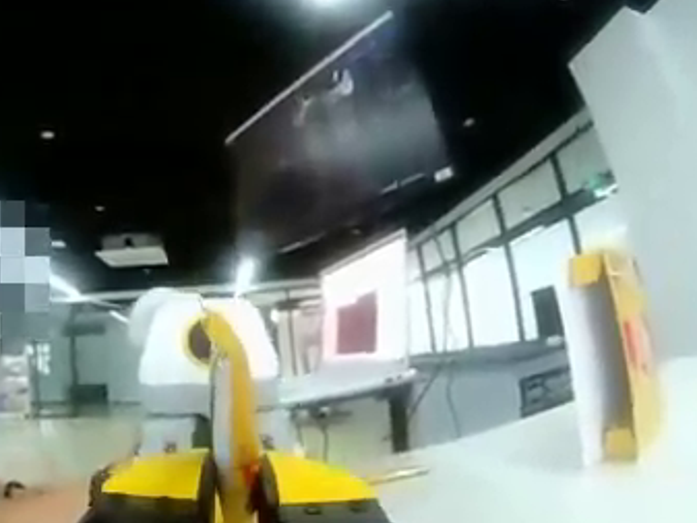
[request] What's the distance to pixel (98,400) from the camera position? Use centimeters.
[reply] About 427.9 centimeters
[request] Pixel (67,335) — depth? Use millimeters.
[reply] About 4378 millimeters
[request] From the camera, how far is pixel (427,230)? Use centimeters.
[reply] About 588.1 centimeters
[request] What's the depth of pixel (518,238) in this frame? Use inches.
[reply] About 177.7 inches
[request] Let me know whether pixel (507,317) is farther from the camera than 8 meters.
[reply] No
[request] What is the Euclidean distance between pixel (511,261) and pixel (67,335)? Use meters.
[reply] About 5.206 meters
